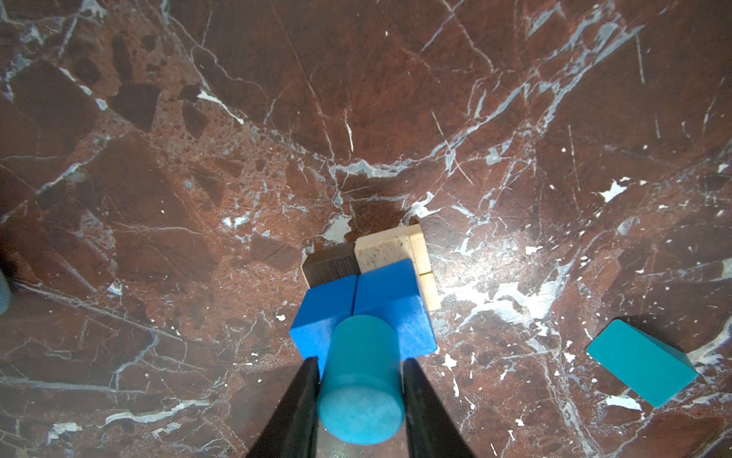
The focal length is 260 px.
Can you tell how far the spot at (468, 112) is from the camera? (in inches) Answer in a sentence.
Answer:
The distance between the camera and the spot at (468, 112) comes out to 5.3 inches.
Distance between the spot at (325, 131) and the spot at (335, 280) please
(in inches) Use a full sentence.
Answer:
A string stretched from the spot at (325, 131) to the spot at (335, 280) would measure 3.0 inches.
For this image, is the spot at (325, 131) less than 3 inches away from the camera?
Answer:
no
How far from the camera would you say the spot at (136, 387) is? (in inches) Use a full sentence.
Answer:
The spot at (136, 387) lies at roughly 8.8 inches from the camera.
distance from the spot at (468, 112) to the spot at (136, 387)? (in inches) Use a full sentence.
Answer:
The segment joining the spot at (468, 112) and the spot at (136, 387) has a length of 12.8 inches.
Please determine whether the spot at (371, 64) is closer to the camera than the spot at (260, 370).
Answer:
yes
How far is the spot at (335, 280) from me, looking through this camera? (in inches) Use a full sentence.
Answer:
The z-distance from the camera to the spot at (335, 280) is 5.4 inches.
